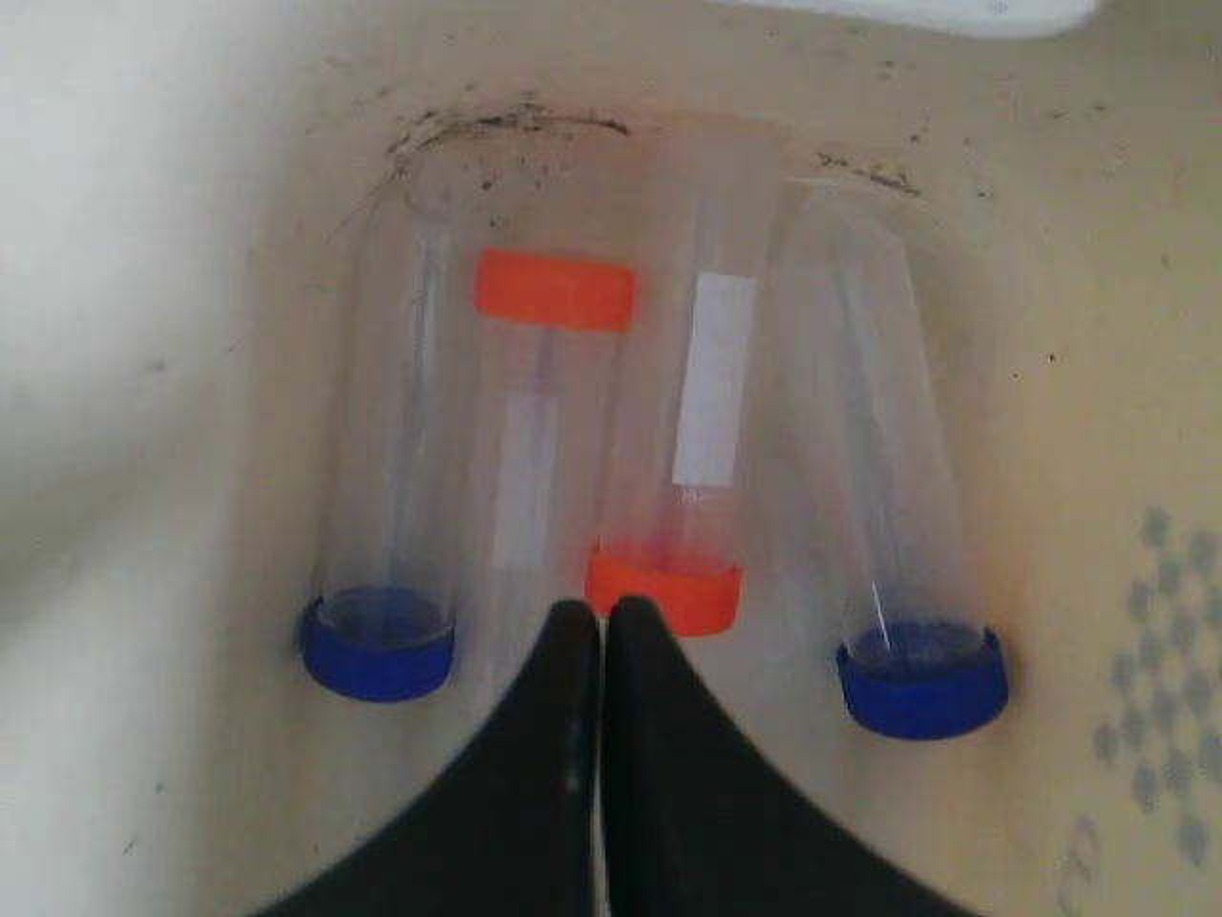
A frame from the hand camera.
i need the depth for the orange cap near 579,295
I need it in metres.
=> 0.198 m
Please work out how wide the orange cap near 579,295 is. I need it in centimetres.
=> 1.4 cm
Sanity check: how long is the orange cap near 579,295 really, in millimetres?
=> 34 mm
